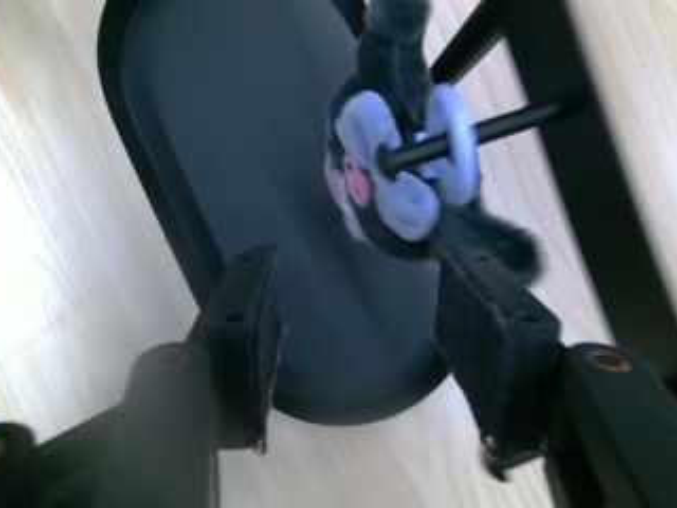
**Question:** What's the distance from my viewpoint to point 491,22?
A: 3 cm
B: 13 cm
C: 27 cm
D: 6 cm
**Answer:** B

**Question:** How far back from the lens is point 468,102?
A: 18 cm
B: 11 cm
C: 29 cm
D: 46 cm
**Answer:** C

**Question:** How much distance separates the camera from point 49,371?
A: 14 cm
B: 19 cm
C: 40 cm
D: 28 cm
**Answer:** D

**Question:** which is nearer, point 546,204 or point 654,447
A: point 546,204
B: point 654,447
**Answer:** B

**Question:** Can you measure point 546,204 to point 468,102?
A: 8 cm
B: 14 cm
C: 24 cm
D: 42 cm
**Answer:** A

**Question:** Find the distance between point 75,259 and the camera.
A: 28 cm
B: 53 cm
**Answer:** A

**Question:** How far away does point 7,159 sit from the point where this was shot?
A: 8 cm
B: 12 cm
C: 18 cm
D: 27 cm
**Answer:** D

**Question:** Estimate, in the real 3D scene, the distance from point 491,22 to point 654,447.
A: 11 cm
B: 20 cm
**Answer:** A

